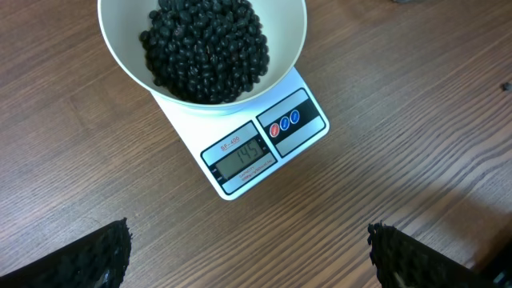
The bowl at pixel (125, 20) closer than 10 centimetres to the fingertips?
Answer: no
The scale at pixel (242, 143) closer than 40 centimetres to the fingertips?
Answer: yes
